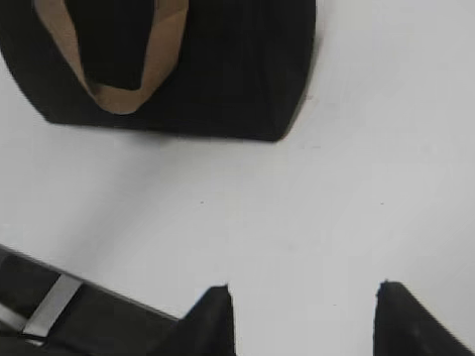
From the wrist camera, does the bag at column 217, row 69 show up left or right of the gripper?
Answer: Left
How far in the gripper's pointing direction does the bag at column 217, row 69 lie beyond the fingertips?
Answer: 29.8 cm
